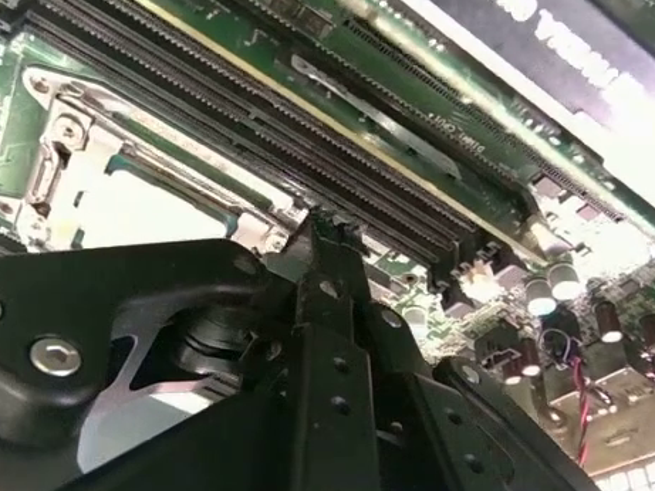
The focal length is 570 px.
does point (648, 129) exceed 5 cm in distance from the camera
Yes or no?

yes

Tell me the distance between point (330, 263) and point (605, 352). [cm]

11.1

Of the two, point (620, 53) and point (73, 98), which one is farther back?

point (73, 98)

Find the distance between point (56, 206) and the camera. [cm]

17.6

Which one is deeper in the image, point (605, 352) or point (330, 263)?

point (605, 352)

